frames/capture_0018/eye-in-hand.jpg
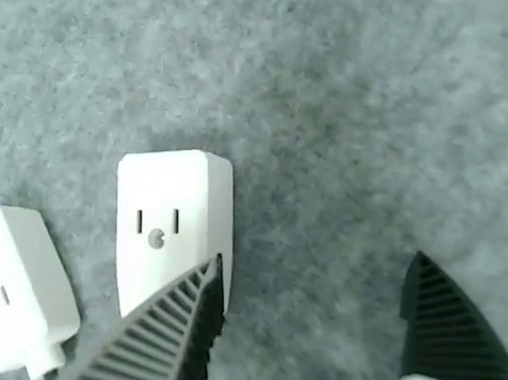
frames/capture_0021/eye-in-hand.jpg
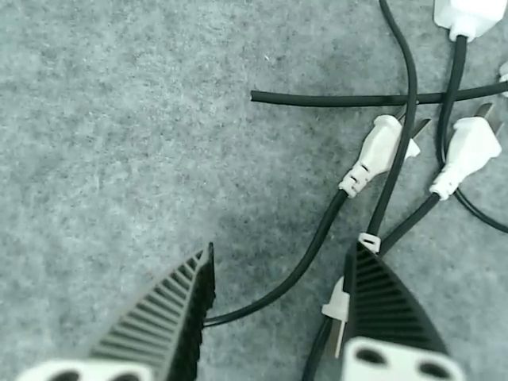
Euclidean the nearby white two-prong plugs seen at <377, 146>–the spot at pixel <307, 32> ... 5.5 cm
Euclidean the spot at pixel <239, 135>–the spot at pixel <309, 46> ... 4.7 cm
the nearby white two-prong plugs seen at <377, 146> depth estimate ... 14.1 cm
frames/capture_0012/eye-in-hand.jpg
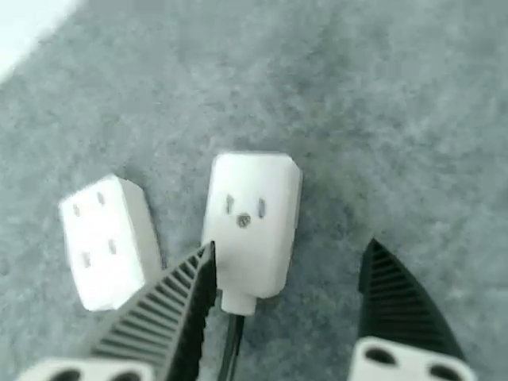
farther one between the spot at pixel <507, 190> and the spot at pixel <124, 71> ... the spot at pixel <124, 71>
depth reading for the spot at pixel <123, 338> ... 8.2 cm
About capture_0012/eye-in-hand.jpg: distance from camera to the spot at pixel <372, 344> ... 7.7 cm
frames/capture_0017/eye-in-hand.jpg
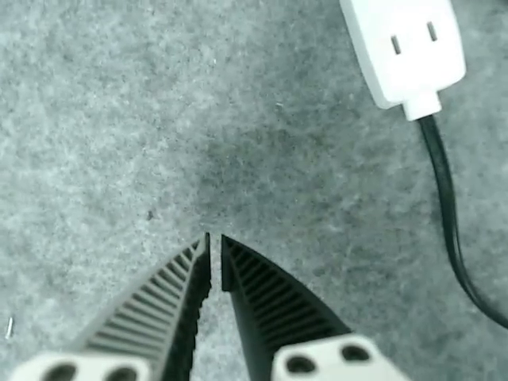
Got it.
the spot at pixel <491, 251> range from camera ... 12.3 cm
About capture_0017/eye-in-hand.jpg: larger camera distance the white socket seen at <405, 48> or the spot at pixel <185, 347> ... the white socket seen at <405, 48>
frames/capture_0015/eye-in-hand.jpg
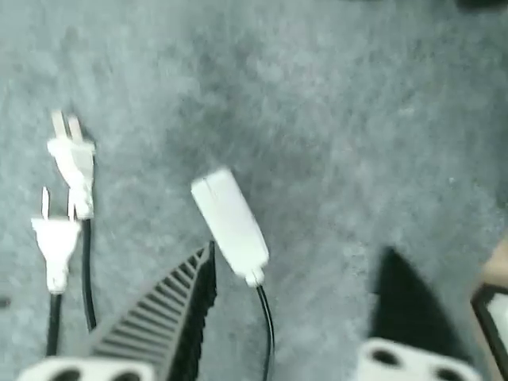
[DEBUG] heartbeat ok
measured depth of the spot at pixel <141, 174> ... 17.5 cm
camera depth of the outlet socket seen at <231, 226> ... 17.6 cm
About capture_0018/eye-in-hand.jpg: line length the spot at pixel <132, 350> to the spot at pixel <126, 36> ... 12.7 cm
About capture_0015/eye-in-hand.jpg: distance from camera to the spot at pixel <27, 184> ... 17.6 cm
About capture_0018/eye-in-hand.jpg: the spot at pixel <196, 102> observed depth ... 16.1 cm
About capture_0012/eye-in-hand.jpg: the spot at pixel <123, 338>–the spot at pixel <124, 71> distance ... 14.9 cm
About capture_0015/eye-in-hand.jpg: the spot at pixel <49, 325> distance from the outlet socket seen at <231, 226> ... 10.3 cm
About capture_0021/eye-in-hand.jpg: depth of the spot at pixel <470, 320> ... 15.0 cm
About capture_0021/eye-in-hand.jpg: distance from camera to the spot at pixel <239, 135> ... 14.1 cm
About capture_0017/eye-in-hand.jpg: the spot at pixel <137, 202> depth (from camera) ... 13.1 cm
